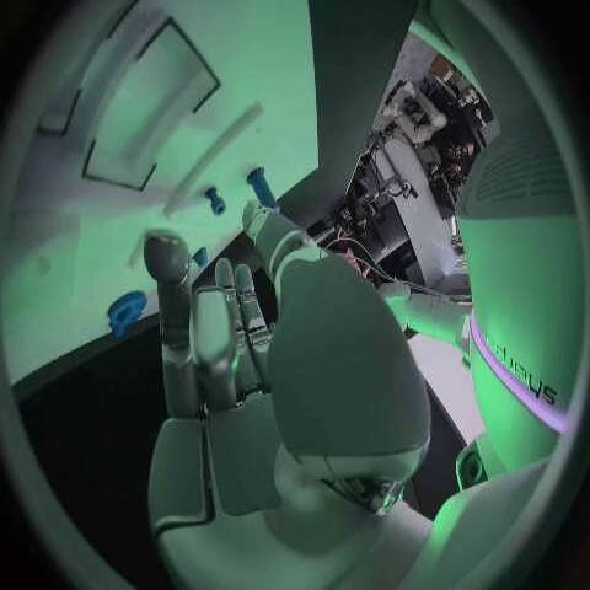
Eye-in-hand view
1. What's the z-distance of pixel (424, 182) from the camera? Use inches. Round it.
75 inches
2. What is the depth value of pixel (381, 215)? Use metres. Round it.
1.29 metres
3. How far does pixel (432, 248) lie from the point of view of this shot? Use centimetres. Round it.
218 centimetres
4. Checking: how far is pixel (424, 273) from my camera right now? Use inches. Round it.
93 inches
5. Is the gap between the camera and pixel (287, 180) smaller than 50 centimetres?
Yep
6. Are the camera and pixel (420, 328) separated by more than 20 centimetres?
Yep
